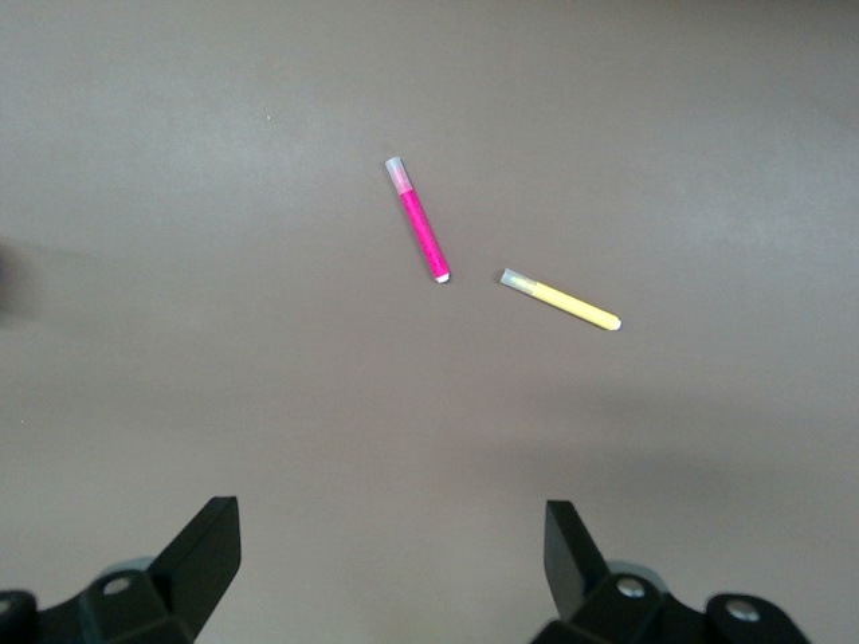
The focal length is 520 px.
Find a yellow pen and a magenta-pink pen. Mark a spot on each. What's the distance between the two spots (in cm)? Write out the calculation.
Yellow pen: at (512, 278), depth ≈ 53.8 cm
Magenta-pink pen: at (407, 193), depth ≈ 52.1 cm
Offset in the image plane ≈ 13.6 cm
Depth offset = 53.8 - 52.1 = 1.7 cm
Distance = √(offset in the image plane² + depth offset²) = √(13.6² + 1.7²) = 13.7 cm
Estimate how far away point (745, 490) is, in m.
0.576
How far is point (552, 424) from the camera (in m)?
0.567
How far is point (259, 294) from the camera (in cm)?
54.8
